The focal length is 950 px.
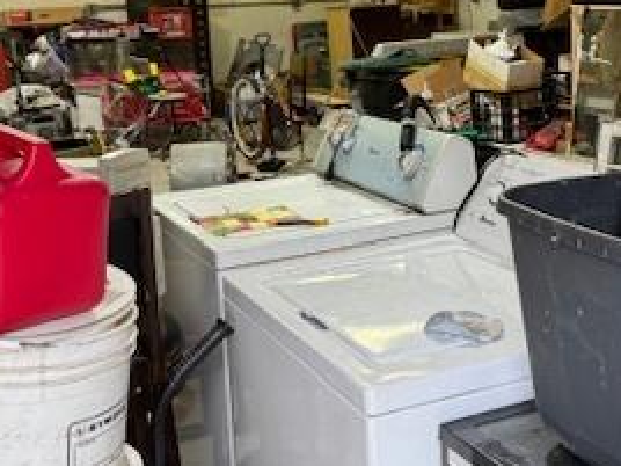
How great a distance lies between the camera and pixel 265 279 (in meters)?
2.11

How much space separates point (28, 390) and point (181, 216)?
1160mm

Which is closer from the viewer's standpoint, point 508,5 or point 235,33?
point 508,5

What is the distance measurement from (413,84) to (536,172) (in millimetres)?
2118

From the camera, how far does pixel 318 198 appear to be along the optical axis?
271cm

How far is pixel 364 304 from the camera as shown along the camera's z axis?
189 centimetres

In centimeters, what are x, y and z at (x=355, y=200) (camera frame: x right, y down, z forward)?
(13, -9, 265)

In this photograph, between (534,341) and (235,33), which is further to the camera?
(235,33)

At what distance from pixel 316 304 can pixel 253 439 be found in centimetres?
36

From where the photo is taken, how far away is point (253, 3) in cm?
1070

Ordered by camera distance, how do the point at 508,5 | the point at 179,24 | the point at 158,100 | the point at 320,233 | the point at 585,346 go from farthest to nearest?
the point at 179,24 > the point at 158,100 > the point at 508,5 > the point at 320,233 > the point at 585,346

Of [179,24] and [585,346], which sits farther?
[179,24]

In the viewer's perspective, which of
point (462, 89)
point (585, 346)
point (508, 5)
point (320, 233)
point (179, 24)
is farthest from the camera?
point (179, 24)

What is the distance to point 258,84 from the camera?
733 centimetres

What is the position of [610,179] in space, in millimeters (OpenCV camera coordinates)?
(472, -83, 1444)

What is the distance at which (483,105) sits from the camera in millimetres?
3819

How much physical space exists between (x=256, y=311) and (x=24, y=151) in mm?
695

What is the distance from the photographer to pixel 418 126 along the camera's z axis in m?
2.59

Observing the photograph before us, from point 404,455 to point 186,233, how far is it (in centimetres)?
104

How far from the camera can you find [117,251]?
7.58ft

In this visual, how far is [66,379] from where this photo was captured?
1.44 meters

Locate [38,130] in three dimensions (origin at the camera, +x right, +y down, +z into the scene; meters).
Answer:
(-1.50, -0.58, 5.47)

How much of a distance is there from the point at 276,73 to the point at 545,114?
5411 millimetres
